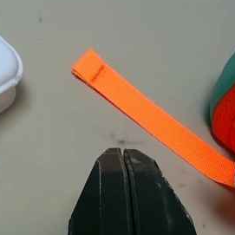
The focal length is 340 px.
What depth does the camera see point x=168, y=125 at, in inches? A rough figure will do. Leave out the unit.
9

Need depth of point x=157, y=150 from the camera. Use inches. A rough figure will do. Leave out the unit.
9

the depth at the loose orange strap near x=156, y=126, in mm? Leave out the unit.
224

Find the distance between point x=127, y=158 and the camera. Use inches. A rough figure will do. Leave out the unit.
4

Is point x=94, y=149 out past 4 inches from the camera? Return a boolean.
true

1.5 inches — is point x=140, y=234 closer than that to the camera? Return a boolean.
false

